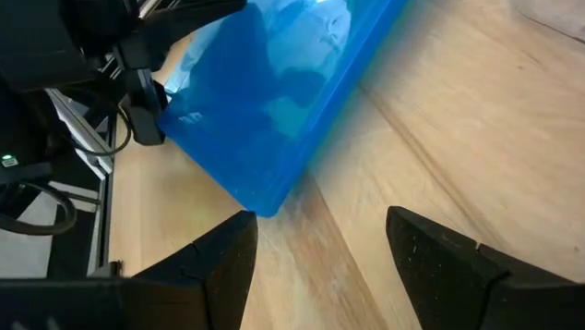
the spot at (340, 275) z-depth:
10.6 cm
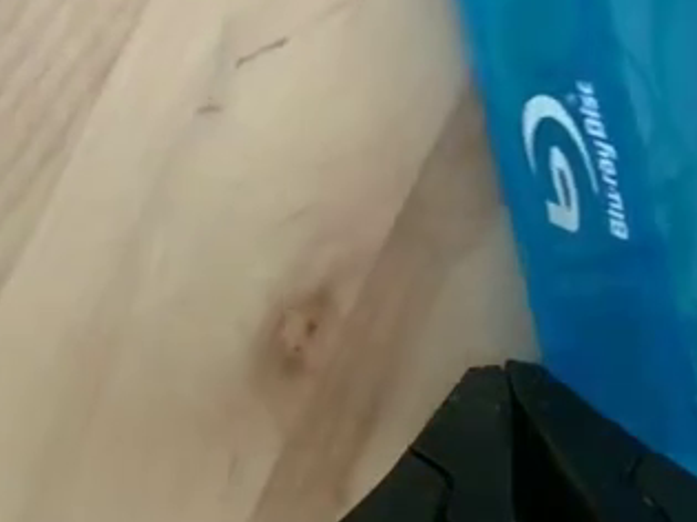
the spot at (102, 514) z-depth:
10.6 cm
